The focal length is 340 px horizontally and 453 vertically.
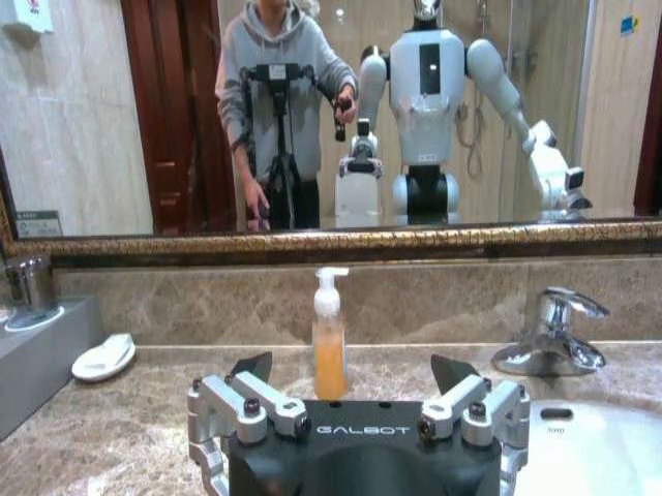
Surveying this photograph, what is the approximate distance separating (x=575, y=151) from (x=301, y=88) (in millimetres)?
1505

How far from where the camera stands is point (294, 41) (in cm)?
119.2

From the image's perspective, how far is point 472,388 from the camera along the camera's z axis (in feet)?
0.415

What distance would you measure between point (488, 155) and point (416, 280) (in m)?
1.944

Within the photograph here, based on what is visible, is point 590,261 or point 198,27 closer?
point 590,261

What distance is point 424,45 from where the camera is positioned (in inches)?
39.10

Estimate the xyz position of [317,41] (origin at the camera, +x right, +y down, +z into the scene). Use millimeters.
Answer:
(-77, -570, 1214)

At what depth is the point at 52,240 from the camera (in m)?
0.531

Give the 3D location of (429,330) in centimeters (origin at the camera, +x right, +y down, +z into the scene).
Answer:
(14.2, 9.3, 51.5)

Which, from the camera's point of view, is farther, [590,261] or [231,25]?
[231,25]

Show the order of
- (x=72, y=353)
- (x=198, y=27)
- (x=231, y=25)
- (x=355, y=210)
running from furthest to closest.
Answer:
(x=198, y=27), (x=231, y=25), (x=355, y=210), (x=72, y=353)

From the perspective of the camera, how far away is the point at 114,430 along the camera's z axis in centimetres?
40.3

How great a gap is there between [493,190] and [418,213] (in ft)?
4.606

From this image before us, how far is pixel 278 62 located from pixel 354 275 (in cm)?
88.3

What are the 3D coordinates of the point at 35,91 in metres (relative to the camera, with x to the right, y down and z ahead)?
(-0.620, -0.243, 0.676)

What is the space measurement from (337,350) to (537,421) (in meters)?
0.270

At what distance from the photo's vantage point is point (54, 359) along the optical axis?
18.21 inches

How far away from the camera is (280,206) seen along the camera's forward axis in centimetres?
123.8

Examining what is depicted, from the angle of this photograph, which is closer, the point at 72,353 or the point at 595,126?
the point at 72,353

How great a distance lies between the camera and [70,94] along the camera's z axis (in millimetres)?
752

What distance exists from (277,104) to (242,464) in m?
1.163

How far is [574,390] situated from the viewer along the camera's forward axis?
1.410 feet

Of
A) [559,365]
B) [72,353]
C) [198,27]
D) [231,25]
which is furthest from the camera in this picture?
[198,27]
